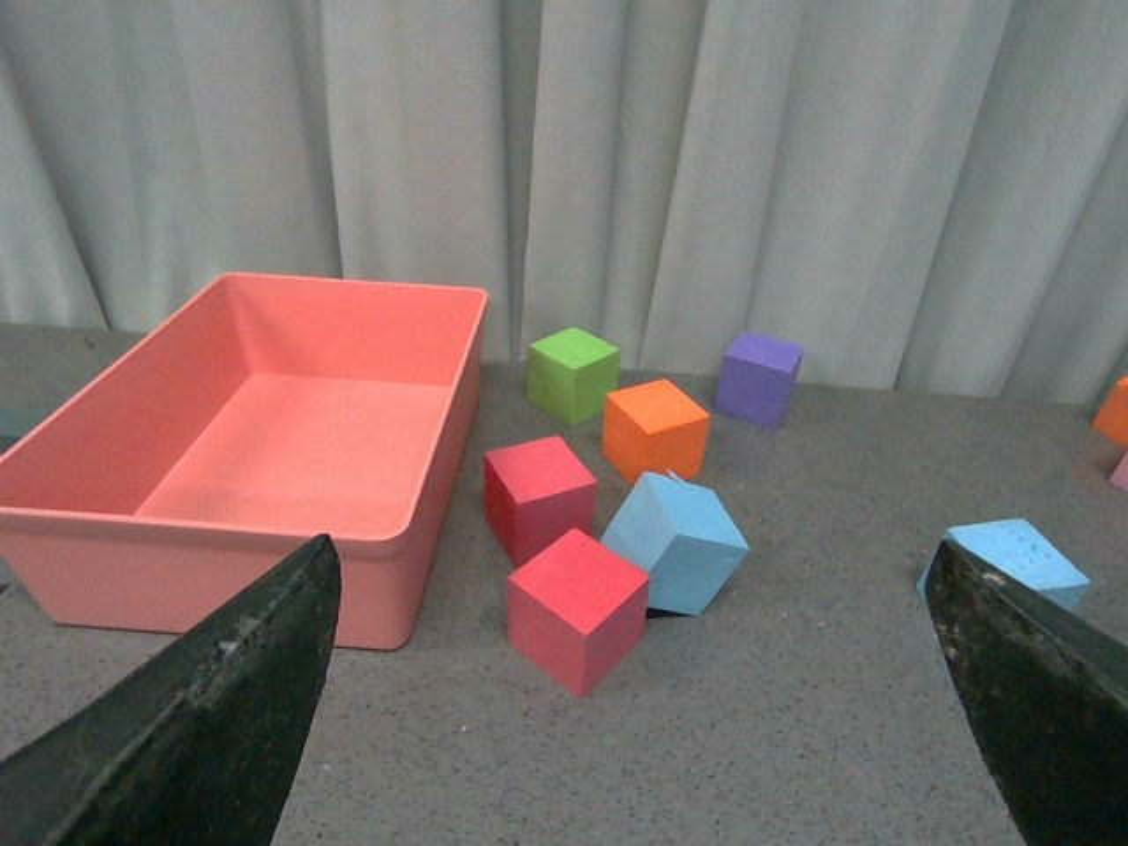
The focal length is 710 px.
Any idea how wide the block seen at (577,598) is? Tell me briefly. 0.083 m or so.
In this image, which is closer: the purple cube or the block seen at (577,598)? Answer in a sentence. It looks like the block is nearer.
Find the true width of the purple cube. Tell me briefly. The purple cube: about 0.066 m.
